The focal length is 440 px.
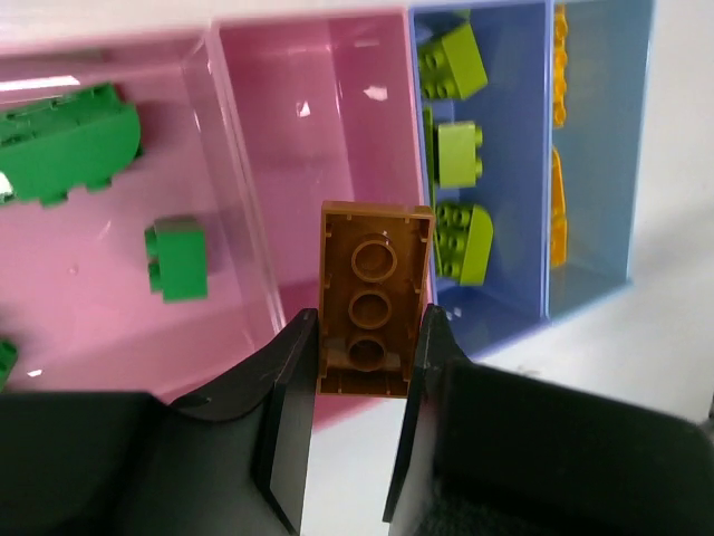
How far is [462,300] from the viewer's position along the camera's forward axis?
0.947 feet

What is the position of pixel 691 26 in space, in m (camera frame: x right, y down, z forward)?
(0.262, -0.192, 0.341)

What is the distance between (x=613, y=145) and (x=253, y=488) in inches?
10.84

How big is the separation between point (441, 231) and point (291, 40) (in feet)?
0.442

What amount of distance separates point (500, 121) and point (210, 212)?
6.23 inches

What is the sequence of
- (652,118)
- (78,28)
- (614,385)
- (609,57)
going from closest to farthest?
1. (78,28)
2. (609,57)
3. (652,118)
4. (614,385)

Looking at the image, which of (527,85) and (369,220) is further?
(527,85)

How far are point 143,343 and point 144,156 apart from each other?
0.094 m

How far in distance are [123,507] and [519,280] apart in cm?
25.6

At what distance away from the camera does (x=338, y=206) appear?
125 mm

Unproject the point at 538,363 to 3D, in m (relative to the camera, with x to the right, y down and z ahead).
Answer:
(0.156, 0.079, 0.376)

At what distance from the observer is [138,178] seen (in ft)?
0.665

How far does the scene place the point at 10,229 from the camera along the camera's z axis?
7.35 inches

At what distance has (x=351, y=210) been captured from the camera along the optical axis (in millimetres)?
122

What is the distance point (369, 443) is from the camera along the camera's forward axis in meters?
0.317

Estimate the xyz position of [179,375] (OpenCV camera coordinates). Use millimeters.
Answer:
(-97, 56, 238)

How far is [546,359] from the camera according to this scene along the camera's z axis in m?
0.378

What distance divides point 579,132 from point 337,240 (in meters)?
0.222

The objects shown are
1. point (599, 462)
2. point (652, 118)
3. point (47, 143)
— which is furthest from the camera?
point (652, 118)

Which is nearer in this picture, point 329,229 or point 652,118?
point 329,229

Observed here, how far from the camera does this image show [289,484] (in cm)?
9.7

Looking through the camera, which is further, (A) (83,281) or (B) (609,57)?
(B) (609,57)

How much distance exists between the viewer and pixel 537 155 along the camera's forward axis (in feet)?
0.715
